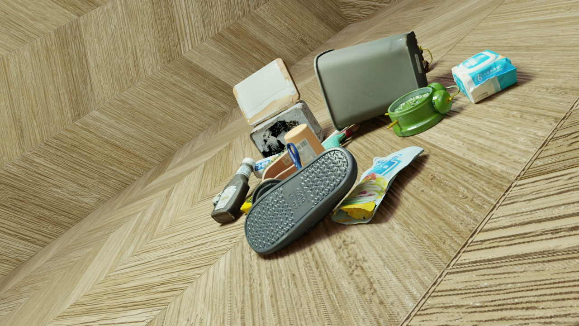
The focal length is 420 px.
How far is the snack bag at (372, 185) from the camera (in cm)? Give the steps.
Endpoints: (408, 146), (348, 224)
Real size ≈ 17.2 cm
Size in the image = √((408 − 348)² + (224 − 146)²) = 98 px
Depth = focal length × real size ÷ size in the image = 420 × 17.2 ÷ 98 = 73.7 cm
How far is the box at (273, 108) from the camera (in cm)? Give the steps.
Endpoints: (274, 59), (320, 141)
Real size ≈ 26.3 cm
Size in the image = √((320 − 274)² + (141 − 59)²) = 94 px
Depth = focal length × real size ÷ size in the image = 420 × 26.3 ÷ 94 = 117.5 cm
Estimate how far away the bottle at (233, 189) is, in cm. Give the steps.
Endpoints: (246, 157), (220, 223)
Real size ≈ 18.2 cm
Size in the image = √((246 − 220)² + (223 − 157)²) = 71 px
Depth = focal length × real size ÷ size in the image = 420 × 18.2 ÷ 71 = 107.7 cm
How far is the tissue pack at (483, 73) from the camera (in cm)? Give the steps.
Endpoints: (458, 86), (510, 60)
Real size ≈ 11.7 cm
Size in the image = √((510 − 458)² + (86 − 60)²) = 58 px
Depth = focal length × real size ÷ size in the image = 420 × 11.7 ÷ 58 = 84.7 cm
